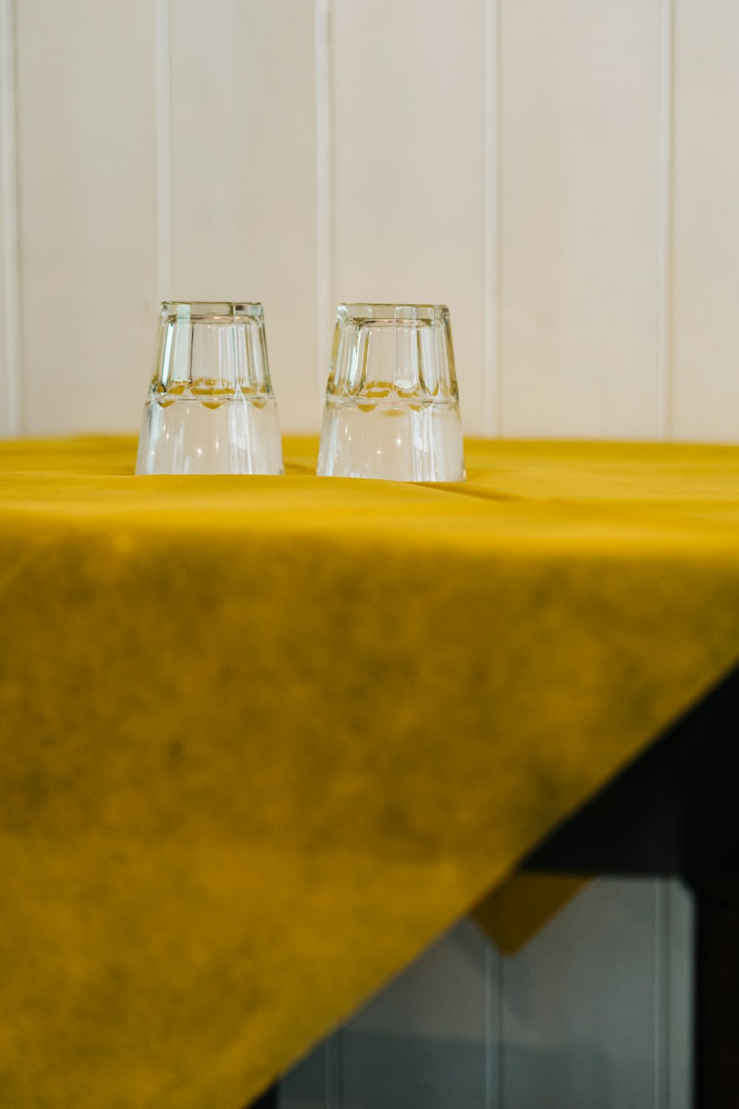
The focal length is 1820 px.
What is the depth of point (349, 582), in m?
0.723
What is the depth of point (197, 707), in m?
0.736
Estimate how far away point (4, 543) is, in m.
0.752
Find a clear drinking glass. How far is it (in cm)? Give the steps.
Position in the image: (391, 395)
Endpoints: (391, 304), (393, 479)
Size in pixels = sqrt((393 - 391)^2 + (479 - 304)^2) = 175 px
Real size: about 9.0 cm
Depth = focal length * real size / size in pixels = 1820 * 9.0 / 175 = 93.6 cm
